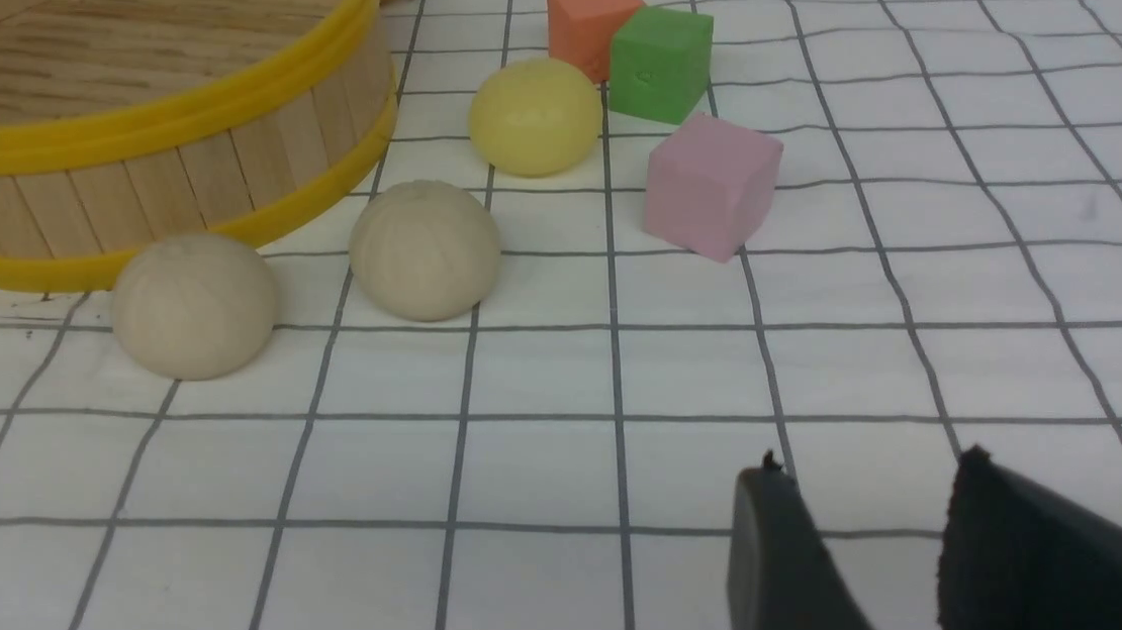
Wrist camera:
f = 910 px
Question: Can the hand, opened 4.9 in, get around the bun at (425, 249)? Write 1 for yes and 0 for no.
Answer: 1

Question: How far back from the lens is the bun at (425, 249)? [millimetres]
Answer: I'd estimate 301 mm.

